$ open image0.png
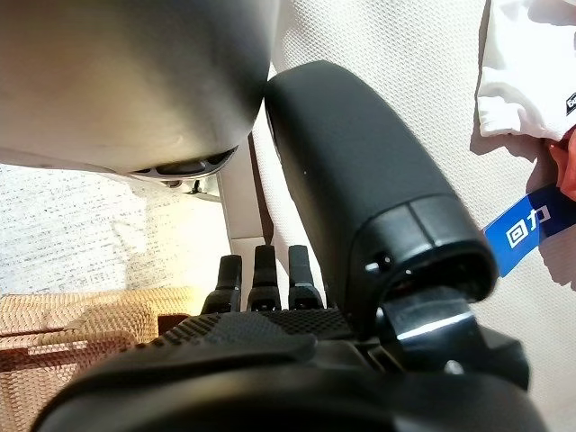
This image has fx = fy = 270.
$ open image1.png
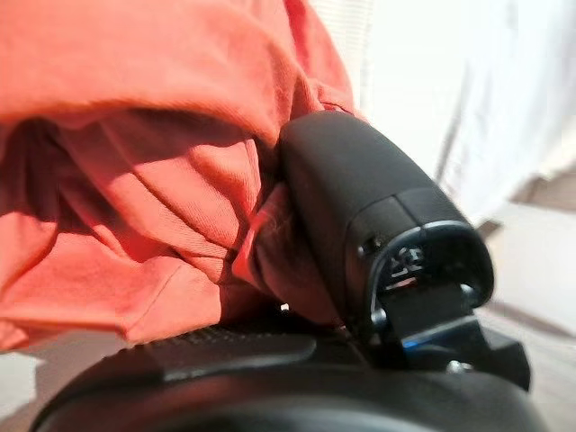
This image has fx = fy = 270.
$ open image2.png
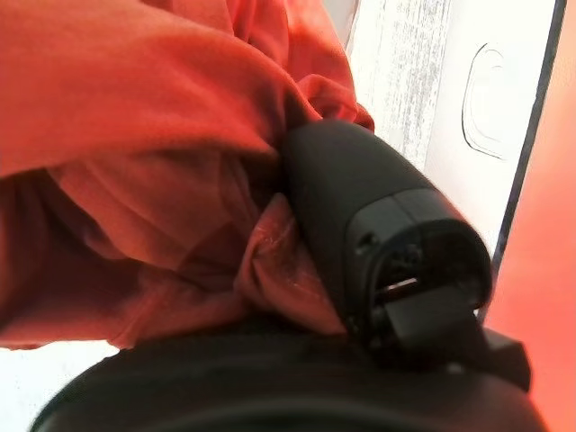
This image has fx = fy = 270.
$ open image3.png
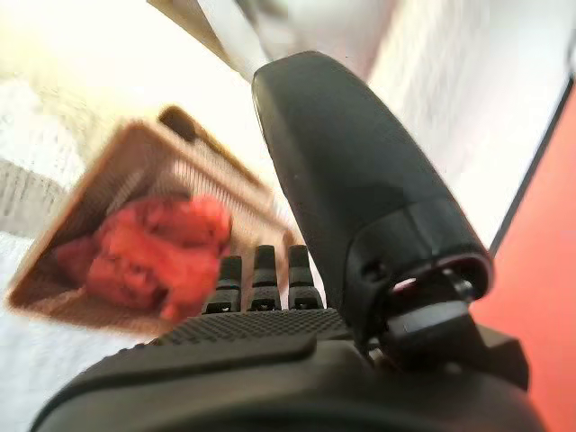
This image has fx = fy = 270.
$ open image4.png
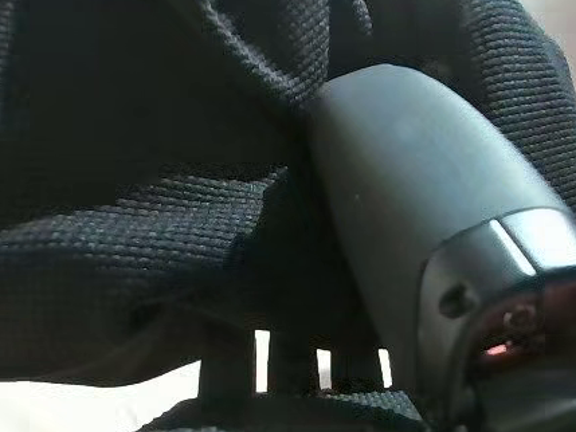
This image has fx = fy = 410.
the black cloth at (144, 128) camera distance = 9 cm.
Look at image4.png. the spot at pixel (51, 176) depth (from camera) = 9 cm.
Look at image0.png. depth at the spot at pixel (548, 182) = 24 cm.
